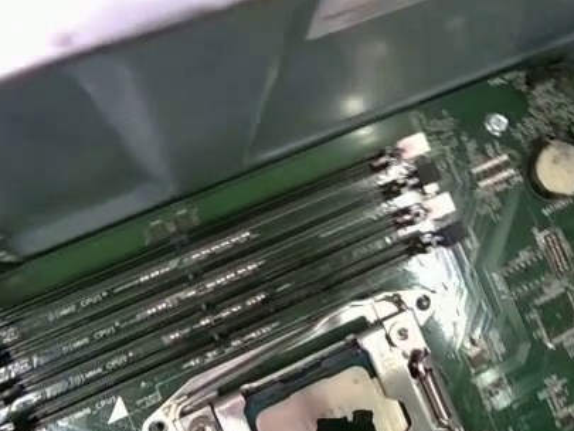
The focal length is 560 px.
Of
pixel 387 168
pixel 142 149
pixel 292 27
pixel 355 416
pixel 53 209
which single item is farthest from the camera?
pixel 387 168

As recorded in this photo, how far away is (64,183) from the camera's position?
115mm

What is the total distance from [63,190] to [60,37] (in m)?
0.095

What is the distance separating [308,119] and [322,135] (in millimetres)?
32

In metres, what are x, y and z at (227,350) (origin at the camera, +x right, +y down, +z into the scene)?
(-0.019, 0.043, 0.178)

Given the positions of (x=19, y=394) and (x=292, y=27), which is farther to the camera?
(x=19, y=394)

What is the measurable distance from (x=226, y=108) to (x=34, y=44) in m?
0.073

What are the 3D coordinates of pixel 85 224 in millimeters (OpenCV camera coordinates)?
(-58, 3, 165)

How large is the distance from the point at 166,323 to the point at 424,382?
0.084m

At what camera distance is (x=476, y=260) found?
0.635 ft

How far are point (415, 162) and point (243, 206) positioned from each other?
0.057 meters

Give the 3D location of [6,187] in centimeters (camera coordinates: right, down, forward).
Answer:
(-5.1, -0.5, 10.5)

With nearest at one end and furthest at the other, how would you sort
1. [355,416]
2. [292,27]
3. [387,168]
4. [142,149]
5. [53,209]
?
[292,27] → [142,149] → [53,209] → [355,416] → [387,168]

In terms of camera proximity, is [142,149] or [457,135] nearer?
[142,149]

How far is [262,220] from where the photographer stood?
0.182 m

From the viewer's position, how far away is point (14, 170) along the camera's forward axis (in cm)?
9.7

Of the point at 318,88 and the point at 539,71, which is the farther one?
the point at 539,71

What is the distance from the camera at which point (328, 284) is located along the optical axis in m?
0.183

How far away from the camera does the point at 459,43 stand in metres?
0.131

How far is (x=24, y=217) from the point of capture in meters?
0.134

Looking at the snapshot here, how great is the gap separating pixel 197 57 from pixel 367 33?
32 millimetres

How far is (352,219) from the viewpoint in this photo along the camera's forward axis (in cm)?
18.6

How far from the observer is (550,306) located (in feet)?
0.643
